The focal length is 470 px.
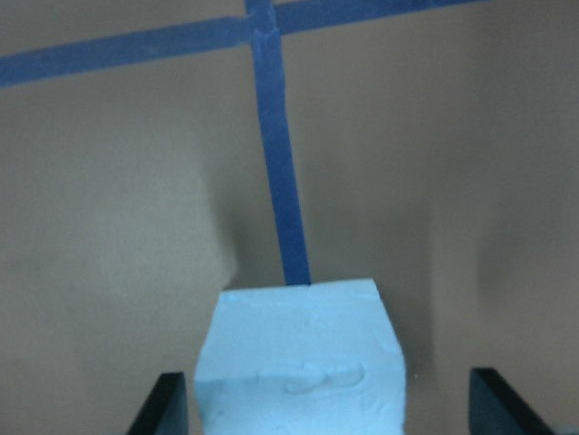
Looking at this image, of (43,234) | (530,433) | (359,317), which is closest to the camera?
(530,433)

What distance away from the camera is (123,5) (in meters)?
0.151

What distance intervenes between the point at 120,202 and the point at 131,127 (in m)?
0.028

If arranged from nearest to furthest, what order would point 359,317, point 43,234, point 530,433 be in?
1. point 530,433
2. point 359,317
3. point 43,234

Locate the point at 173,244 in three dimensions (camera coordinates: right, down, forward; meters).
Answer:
(-0.043, 0.010, 0.173)

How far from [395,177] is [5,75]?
0.139 metres

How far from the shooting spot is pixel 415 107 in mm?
159

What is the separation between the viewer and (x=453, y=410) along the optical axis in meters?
0.191

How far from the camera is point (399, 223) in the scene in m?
0.170

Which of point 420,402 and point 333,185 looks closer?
point 333,185

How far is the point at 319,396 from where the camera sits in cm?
12.3

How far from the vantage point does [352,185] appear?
0.546 ft

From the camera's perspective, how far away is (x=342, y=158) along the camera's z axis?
0.164 meters

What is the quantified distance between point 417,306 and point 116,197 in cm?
11.9

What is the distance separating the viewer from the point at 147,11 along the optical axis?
0.151m

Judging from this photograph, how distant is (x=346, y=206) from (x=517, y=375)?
9.9cm

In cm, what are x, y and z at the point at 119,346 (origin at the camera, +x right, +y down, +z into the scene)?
(-6.6, 5.0, 18.3)

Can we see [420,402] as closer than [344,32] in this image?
No

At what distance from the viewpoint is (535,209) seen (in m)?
0.168

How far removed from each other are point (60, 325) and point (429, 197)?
0.487ft

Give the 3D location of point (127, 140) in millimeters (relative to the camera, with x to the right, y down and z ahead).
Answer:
(-56, -27, 163)

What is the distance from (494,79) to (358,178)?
0.183ft

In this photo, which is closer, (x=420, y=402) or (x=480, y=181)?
(x=480, y=181)
